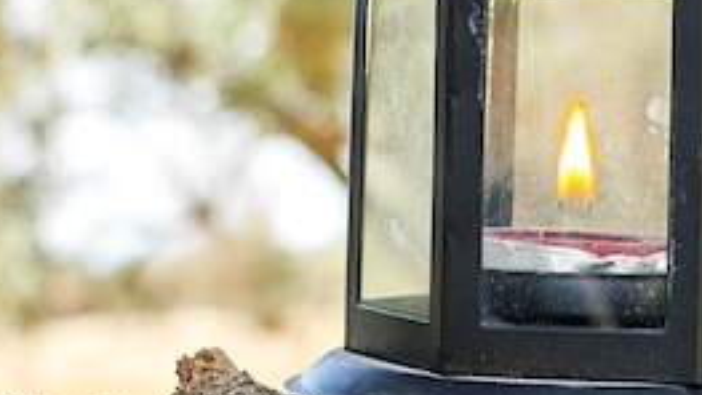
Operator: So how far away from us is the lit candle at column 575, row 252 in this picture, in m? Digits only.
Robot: 0.591
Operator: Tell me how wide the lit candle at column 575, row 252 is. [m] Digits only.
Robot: 0.042
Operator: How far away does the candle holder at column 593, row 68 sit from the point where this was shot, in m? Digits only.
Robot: 0.589
